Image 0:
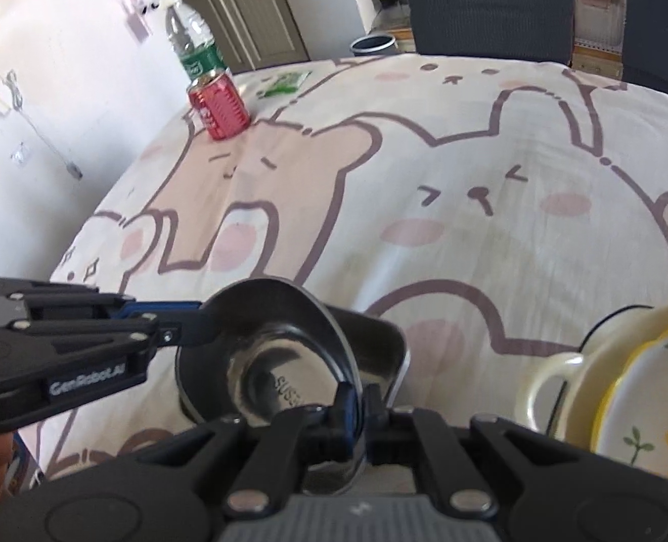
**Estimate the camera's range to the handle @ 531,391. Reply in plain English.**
From the lens, the handle @ 531,391 is about 14.8 cm away.

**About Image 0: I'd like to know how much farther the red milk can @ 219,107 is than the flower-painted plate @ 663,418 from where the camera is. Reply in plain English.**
With the flower-painted plate @ 663,418 set to zero depth, the red milk can @ 219,107 sits at 32.3 cm.

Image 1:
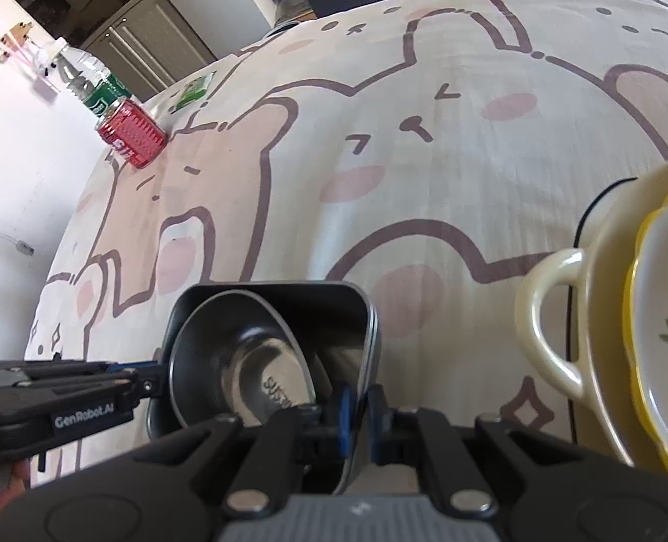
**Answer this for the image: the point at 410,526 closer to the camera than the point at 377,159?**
Yes

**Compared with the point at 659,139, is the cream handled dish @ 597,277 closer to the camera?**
Yes

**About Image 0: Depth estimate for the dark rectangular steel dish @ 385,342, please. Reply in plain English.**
The range from the camera to the dark rectangular steel dish @ 385,342 is 20.5 cm.

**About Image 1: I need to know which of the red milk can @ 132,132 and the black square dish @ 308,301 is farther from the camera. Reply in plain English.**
Between the red milk can @ 132,132 and the black square dish @ 308,301, the more distant from the lens is the red milk can.

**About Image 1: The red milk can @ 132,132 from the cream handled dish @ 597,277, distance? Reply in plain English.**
Taking depth into account, the red milk can @ 132,132 and the cream handled dish @ 597,277 are 50.2 cm apart.

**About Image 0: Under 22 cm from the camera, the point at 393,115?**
No

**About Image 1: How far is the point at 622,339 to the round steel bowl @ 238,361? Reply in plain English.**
The Euclidean distance from the point at 622,339 to the round steel bowl @ 238,361 measures 18.8 cm.

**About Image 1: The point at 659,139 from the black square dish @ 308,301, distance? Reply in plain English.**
A straight line from the point at 659,139 to the black square dish @ 308,301 would be 27.2 cm long.

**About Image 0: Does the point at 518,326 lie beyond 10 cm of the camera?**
Yes

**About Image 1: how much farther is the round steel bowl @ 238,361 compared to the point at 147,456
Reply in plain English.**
The additional distance from the camera to the round steel bowl @ 238,361, beyond the point at 147,456, is 13.7 cm.

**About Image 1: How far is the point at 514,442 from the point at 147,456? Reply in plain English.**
The Euclidean distance from the point at 514,442 to the point at 147,456 measures 8.2 cm.

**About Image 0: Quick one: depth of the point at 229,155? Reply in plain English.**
The distance from the camera to the point at 229,155 comes out to 46.9 cm.

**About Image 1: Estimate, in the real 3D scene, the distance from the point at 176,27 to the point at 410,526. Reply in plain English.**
The 3D distance between the point at 176,27 and the point at 410,526 comes to 252.2 cm.

